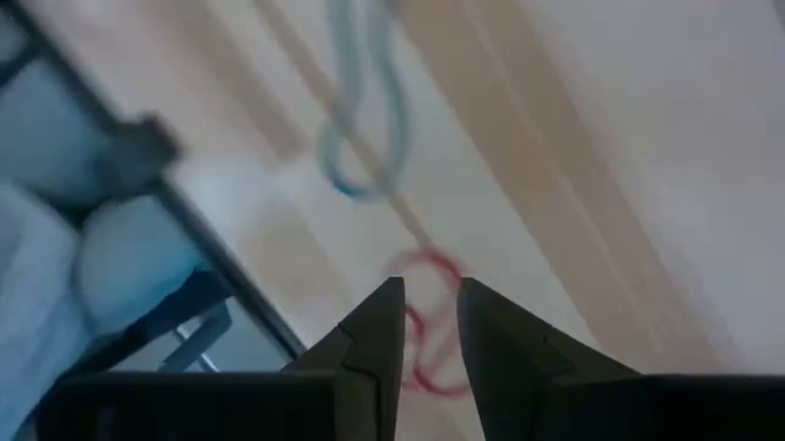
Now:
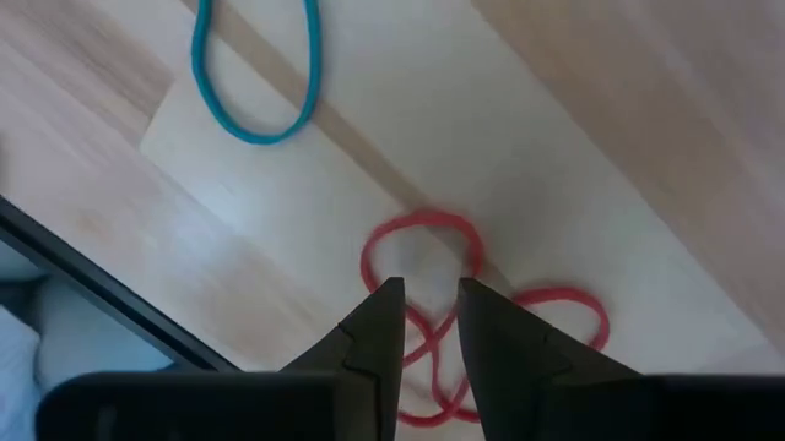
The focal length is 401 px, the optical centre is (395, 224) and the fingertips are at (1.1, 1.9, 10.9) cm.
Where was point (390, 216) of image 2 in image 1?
[410, 247]
